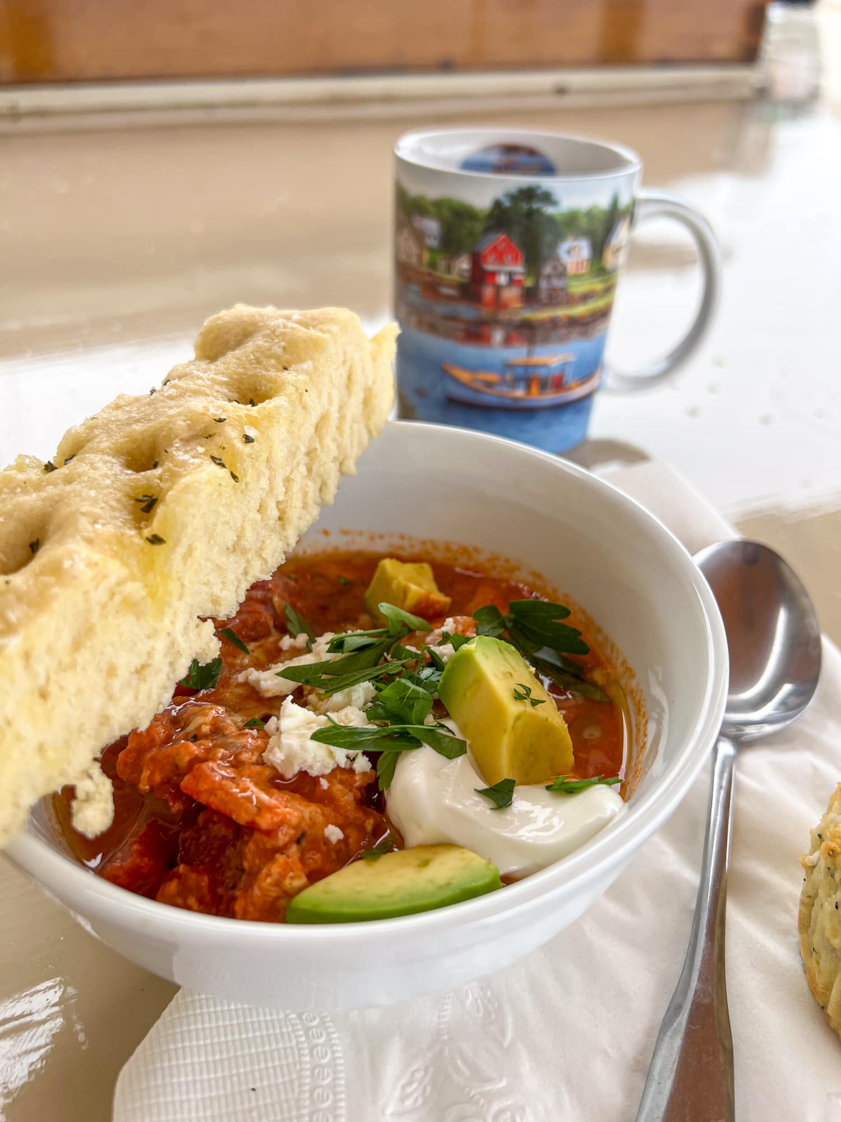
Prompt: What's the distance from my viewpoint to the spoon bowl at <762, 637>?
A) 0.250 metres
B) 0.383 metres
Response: B

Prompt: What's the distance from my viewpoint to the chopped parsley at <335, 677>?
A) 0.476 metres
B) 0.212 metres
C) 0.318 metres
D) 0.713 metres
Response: C

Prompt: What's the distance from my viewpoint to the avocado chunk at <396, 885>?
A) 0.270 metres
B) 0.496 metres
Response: A

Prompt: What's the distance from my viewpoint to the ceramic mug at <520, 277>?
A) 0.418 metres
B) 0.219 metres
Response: A

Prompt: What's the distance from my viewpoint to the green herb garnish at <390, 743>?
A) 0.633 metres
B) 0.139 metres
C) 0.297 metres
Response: C

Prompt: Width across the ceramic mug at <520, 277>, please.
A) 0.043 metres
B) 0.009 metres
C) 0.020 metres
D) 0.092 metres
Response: D

